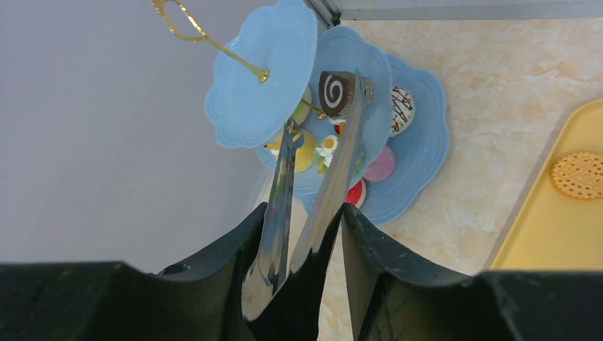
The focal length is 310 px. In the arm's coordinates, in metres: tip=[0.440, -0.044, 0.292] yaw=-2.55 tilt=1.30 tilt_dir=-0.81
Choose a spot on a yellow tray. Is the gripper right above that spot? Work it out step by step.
Yellow tray: at (553, 241)
Spot straight below the gripper: (427, 259)
Offset right in the image ~ 0.123 m
Offset up in the image ~ 0.009 m
Image right, in the arm's axes = (cos(yaw), sin(yaw)) = (cos(-2.55), sin(-2.55)) = (-0.830, -0.558)
Image up, in the arm's axes = (-sin(yaw), cos(yaw)) = (0.558, -0.830)
Move = offset right * image right + offset up * image up = 0.123 * (-0.830, -0.558) + 0.009 * (0.558, -0.830) = (-0.097, -0.076) m
Goal = tip + move = (0.440, -0.044) + (-0.097, -0.076) = (0.343, -0.120) m
Length of the move = sqrt((-0.097)**2 + (-0.076)**2) = 0.123 m
Lined up (within 0.02 m)? 0.123 >= 0.02, so no
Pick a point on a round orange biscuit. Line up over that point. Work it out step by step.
Round orange biscuit: at (577, 174)
Spot straight below the gripper: (427, 259)
Offset right in the image ~ 0.154 m
Offset up in the image ~ 0.069 m
Image right, in the arm's axes = (cos(yaw), sin(yaw)) = (cos(-2.55), sin(-2.55)) = (-0.830, -0.558)
Image up, in the arm's axes = (-sin(yaw), cos(yaw)) = (0.558, -0.830)
Move = offset right * image right + offset up * image up = 0.154 * (-0.830, -0.558) + 0.069 * (0.558, -0.830) = (-0.089, -0.143) m
Goal = tip + move = (0.440, -0.044) + (-0.089, -0.143) = (0.351, -0.187) m
Length of the move = sqrt((-0.089)**2 + (-0.143)**2) = 0.168 m
Lined up before the move (within 0.02 m)? 0.168 >= 0.02, so no
